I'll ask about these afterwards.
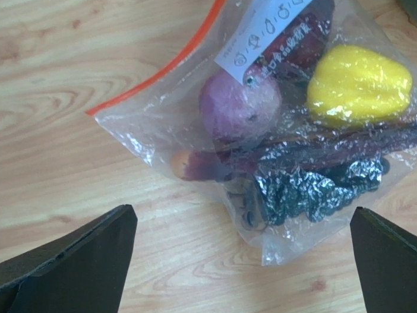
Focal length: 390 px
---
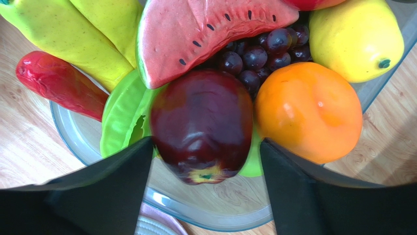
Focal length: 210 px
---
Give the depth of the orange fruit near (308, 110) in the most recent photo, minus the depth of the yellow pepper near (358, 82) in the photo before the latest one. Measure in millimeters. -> -189 mm.
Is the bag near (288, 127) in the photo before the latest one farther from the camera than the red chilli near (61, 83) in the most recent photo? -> Yes.
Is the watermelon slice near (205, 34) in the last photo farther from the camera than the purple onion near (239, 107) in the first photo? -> No.
